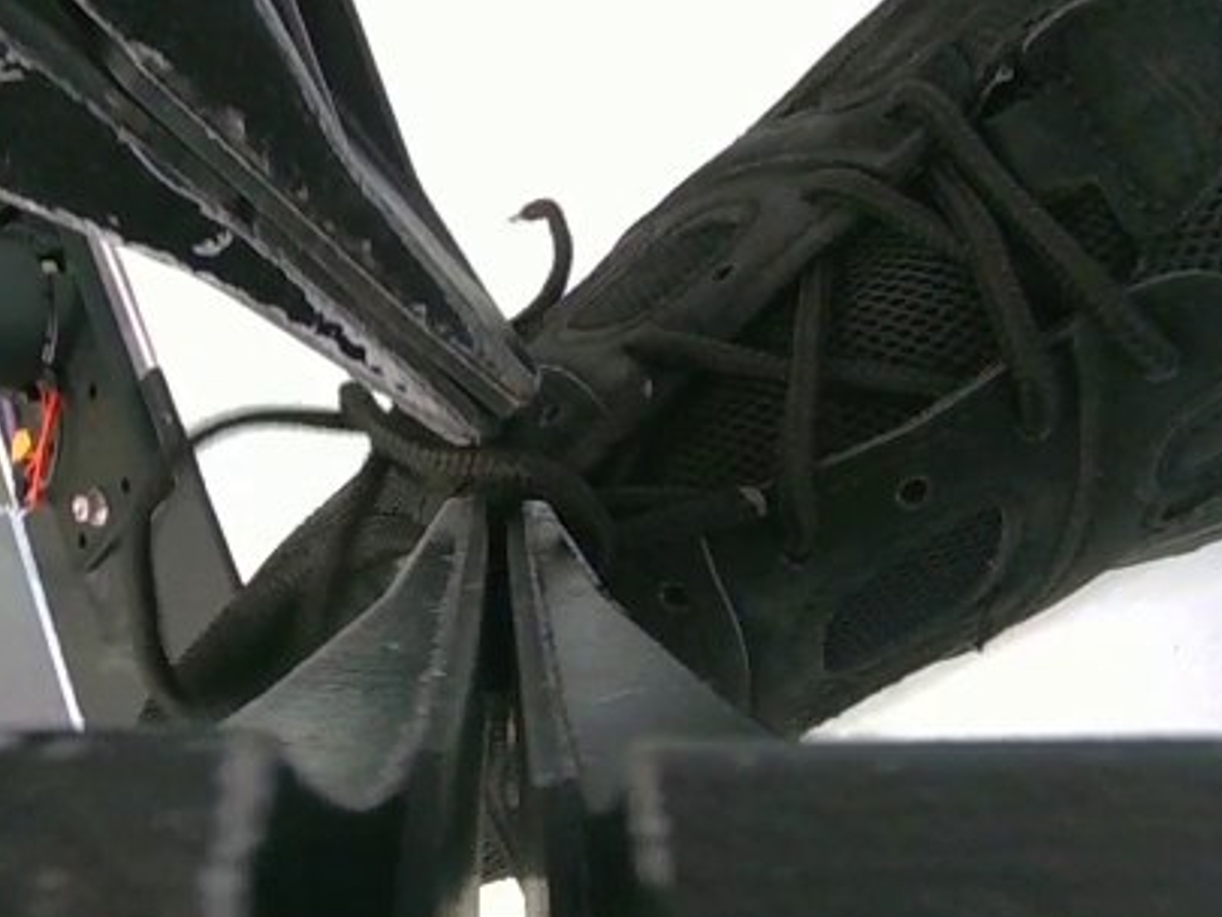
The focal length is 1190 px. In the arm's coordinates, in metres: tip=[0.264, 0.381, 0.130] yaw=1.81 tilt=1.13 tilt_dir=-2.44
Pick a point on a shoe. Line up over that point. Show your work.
Shoe: pixel (1069, 288)
Spot straight below the gripper: (899, 492)
Error right in the image: about 0.061 m
Error up in the image: about 0.026 m
Image right, in the arm's axes = (cos(yaw), sin(yaw)) = (cos(1.81), sin(1.81)) = (-0.237, 0.972)
Image up, in the arm's axes = (-sin(yaw), cos(yaw)) = (-0.972, -0.237)
Move = error right * image right + error up * image up = 0.061 * (-0.237, 0.972) + 0.026 * (-0.972, -0.237) = (-0.040, 0.053) m
New position = tip + move = (0.264, 0.381) + (-0.040, 0.053) = (0.224, 0.434) m
Distance to move = sqrt((-0.040)^2 + 0.053^2) = 0.066 m
Already lined up (within 0.02 m)? 0.066 >= 0.02, so no
